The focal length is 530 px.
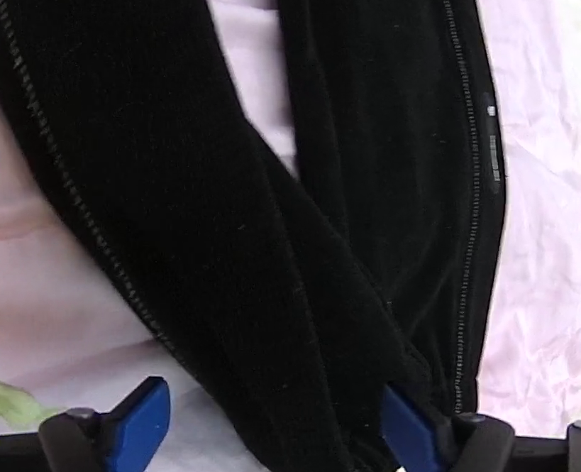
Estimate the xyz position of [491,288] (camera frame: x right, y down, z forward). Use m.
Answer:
(0.151, 0.038, 0.375)

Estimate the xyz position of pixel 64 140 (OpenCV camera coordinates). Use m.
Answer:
(-0.076, -0.033, 0.165)

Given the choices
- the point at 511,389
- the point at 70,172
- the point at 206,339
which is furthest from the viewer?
the point at 511,389

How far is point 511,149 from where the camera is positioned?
0.397 meters

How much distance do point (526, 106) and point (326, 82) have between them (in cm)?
25.6

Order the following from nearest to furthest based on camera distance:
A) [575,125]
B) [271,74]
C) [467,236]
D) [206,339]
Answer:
[206,339] → [271,74] → [467,236] → [575,125]

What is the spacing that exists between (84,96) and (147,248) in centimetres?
5.8

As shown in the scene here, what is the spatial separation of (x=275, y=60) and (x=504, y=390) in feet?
1.049

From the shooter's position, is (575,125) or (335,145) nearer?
(335,145)

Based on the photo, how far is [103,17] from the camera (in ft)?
0.519

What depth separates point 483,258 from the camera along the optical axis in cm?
36.3

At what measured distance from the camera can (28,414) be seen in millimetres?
167

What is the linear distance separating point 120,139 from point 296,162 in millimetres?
104

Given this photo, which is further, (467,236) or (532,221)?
(532,221)

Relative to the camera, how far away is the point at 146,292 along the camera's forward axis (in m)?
0.190

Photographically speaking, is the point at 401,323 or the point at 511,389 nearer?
the point at 401,323

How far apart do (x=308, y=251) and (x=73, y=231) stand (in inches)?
3.88

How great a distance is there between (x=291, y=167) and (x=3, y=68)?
0.140m

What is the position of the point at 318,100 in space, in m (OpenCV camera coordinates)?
(0.014, -0.067, 0.255)

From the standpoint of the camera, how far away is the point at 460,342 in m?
0.351

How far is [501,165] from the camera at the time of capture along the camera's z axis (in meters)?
0.371

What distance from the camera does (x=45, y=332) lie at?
175mm

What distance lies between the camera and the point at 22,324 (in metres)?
0.170
